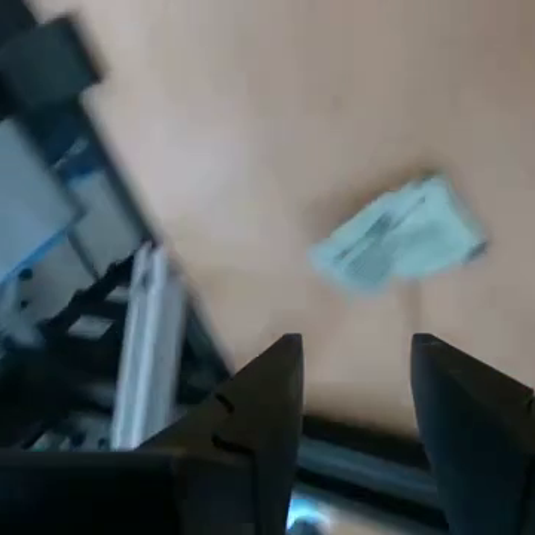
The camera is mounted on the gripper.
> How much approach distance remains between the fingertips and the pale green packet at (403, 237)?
Estimated 6.8 centimeters.
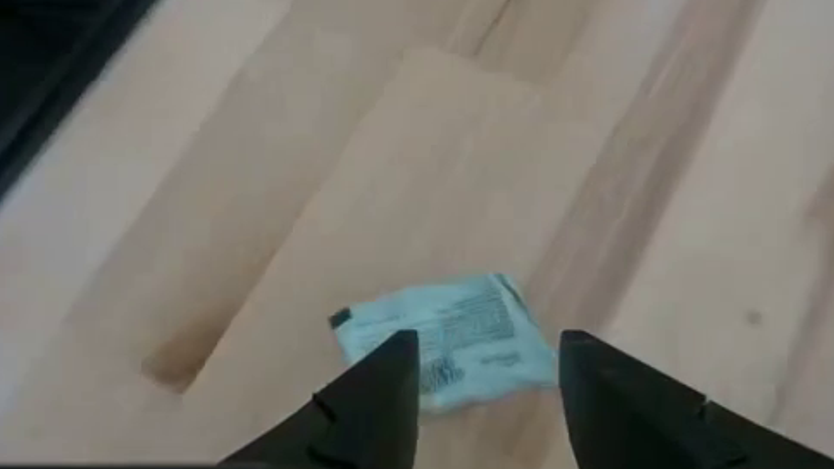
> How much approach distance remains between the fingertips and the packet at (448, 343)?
Estimated 3.9 centimeters.
